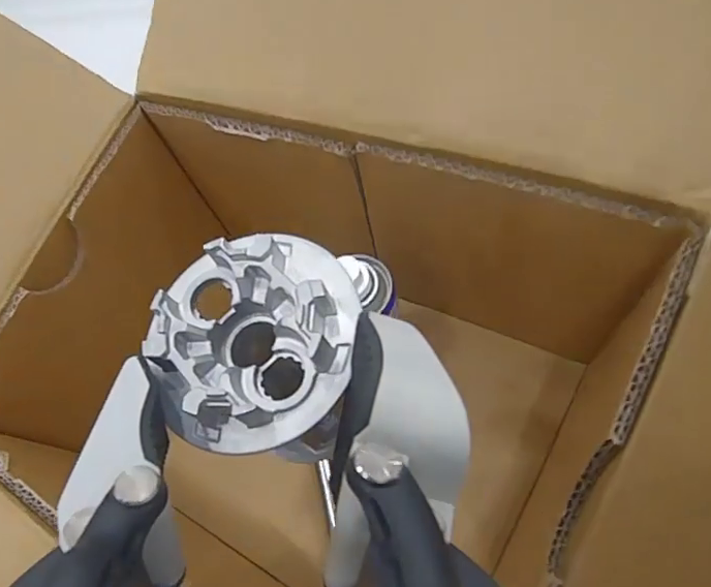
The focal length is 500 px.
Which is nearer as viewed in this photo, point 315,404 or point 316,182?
point 315,404

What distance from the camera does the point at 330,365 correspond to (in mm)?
116

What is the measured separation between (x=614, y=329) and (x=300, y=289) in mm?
231

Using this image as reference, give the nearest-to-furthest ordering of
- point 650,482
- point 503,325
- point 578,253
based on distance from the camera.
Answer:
point 650,482, point 578,253, point 503,325

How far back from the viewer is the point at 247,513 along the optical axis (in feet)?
1.104

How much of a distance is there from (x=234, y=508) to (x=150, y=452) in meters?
0.278

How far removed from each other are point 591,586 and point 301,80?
25.0cm

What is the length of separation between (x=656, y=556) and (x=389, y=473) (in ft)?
0.370

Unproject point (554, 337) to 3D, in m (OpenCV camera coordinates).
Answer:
(0.123, 0.032, 0.332)

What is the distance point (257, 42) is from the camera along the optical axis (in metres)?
0.275

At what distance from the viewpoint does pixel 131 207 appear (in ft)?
1.070

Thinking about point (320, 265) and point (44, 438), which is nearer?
point (320, 265)

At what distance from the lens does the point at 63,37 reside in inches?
71.48

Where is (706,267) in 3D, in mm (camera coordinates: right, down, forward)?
(129, -8, 202)

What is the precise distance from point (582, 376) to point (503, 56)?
0.676ft

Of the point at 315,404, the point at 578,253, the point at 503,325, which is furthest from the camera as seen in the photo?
the point at 503,325

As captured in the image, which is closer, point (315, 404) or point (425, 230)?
point (315, 404)

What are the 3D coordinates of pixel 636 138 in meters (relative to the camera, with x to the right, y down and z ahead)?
(0.109, -0.058, 0.214)

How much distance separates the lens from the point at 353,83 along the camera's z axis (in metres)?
0.256

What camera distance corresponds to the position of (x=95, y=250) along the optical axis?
30.8cm

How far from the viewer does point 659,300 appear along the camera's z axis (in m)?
0.210

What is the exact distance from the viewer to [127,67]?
5.411ft

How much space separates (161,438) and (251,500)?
26.8 cm
